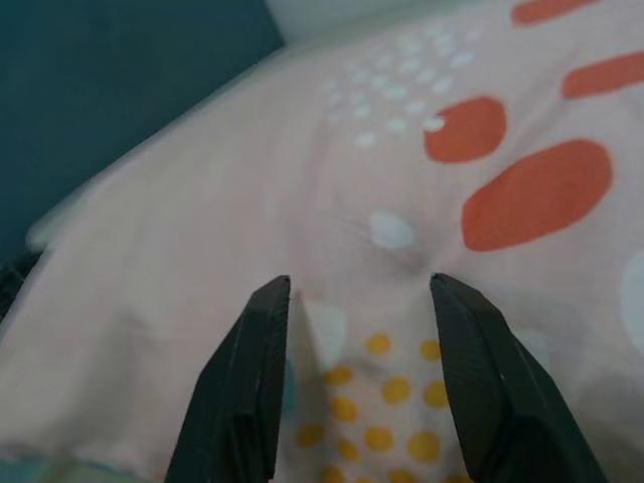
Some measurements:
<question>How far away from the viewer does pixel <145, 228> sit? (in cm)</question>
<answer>17.2 centimeters</answer>
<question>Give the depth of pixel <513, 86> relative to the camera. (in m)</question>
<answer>0.129 meters</answer>
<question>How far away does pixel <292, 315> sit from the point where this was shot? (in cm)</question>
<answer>12.8 centimeters</answer>
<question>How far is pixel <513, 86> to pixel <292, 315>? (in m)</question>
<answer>0.102 meters</answer>
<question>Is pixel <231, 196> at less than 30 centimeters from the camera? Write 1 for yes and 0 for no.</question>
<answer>1</answer>
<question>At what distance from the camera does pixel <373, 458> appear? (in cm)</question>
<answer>10.2 centimeters</answer>
